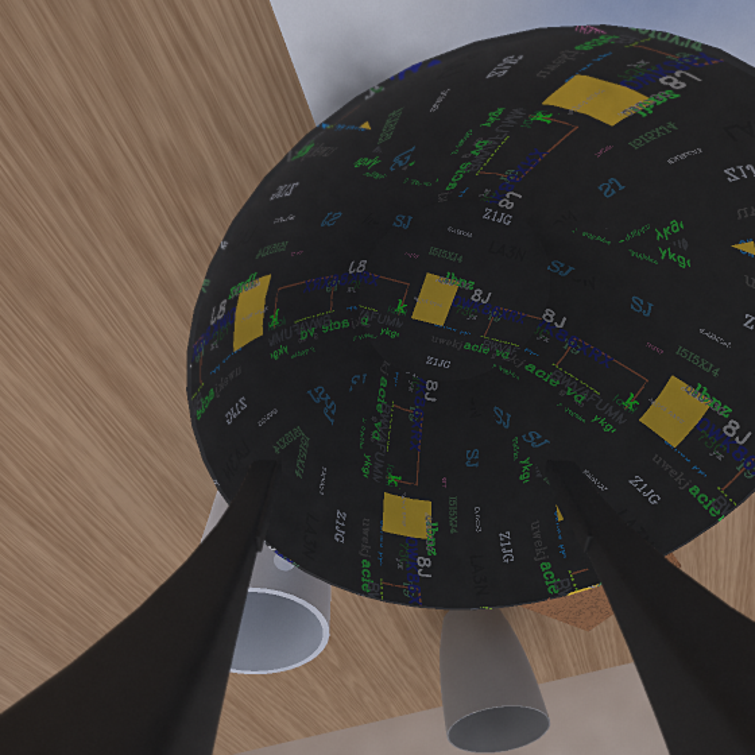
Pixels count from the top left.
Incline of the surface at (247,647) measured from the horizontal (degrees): 90
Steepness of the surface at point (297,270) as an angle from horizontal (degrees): 57
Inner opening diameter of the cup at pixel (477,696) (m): 0.065
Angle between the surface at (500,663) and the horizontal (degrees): 86
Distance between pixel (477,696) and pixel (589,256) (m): 0.268
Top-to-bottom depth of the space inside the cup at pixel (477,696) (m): 0.069
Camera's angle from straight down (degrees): 32
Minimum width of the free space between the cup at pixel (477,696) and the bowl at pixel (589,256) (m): 0.149
